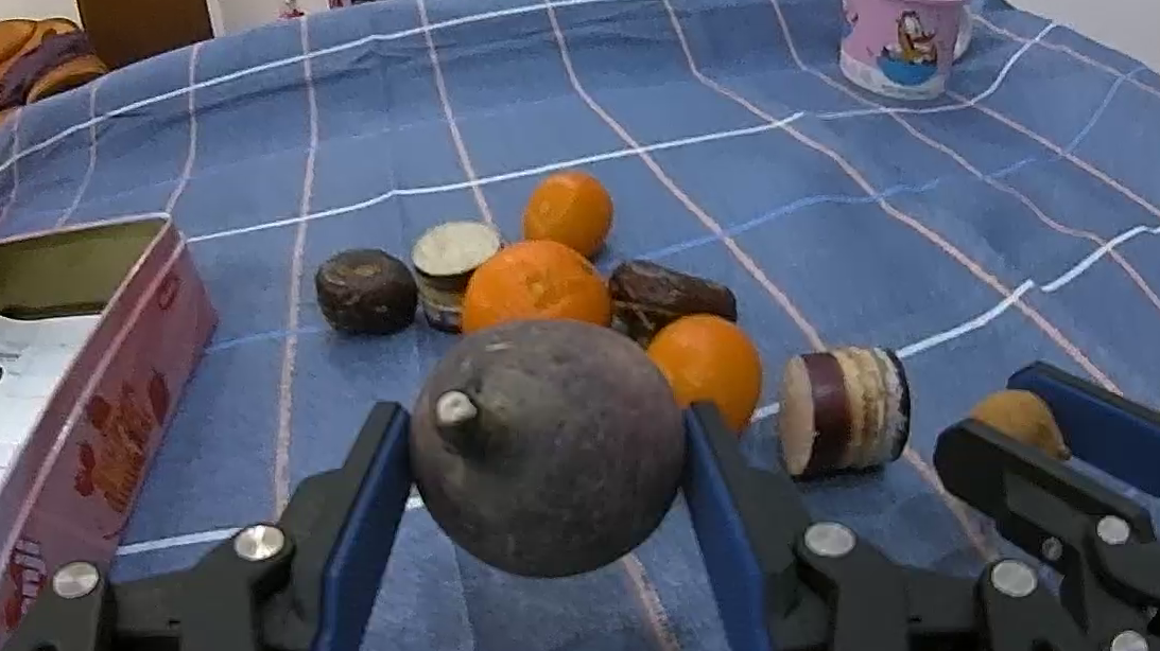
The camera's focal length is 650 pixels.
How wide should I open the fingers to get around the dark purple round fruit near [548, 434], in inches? 1.8 inches
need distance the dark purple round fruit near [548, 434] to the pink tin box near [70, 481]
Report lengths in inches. 5.7 inches
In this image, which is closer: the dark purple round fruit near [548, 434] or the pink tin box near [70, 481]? The dark purple round fruit
